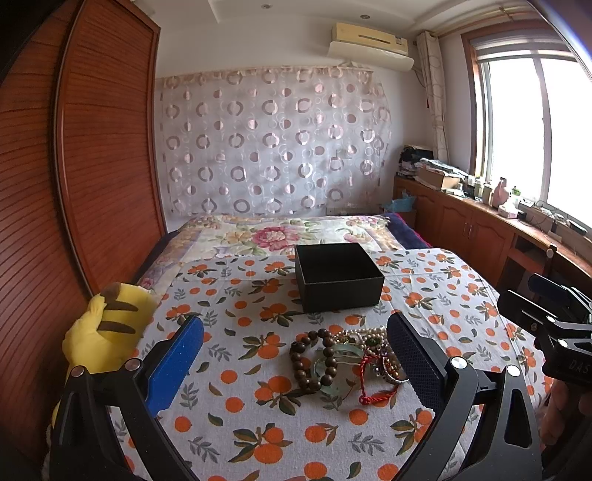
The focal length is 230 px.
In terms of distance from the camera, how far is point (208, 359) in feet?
0.854

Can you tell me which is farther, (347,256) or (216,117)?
(216,117)

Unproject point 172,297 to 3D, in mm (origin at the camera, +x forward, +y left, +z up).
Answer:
(372, 228, -84)

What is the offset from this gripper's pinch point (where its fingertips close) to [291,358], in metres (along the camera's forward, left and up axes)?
(0.134, 0.005, -0.099)

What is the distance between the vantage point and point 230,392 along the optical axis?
22.1cm

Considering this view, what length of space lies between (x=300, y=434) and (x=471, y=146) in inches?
90.89

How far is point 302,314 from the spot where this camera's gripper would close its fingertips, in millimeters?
224

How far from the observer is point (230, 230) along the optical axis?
1.341 m

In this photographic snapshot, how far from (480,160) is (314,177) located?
5.398 feet

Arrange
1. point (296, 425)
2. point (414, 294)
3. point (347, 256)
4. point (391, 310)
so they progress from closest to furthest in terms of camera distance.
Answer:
point (296, 425)
point (391, 310)
point (414, 294)
point (347, 256)

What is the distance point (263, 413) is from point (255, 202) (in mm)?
2120

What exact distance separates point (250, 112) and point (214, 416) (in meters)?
2.195

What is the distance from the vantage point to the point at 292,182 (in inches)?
84.26

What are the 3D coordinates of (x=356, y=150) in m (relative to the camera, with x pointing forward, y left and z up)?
(2.029, -0.601, 0.999)

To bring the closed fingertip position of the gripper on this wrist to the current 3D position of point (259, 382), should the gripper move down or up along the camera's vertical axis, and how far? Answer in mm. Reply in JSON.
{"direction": "down", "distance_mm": 120}

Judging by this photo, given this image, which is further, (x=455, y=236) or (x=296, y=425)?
(x=455, y=236)

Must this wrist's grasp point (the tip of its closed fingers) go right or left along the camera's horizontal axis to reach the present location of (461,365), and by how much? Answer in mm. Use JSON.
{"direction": "right", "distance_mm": 59}

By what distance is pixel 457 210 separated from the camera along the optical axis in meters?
1.360

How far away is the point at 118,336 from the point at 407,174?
8.081 ft

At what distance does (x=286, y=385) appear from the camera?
23.4 cm

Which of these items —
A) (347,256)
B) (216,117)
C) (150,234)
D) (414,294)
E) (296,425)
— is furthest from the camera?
(216,117)

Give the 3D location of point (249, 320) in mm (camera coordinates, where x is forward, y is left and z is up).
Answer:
(332, 71, -105)

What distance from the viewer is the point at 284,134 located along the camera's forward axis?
1.919 meters

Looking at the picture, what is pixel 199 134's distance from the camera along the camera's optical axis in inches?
71.37

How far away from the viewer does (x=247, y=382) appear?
23.5cm

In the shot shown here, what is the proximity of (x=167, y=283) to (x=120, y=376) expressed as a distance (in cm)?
80.3

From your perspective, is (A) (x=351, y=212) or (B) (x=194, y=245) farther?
(A) (x=351, y=212)
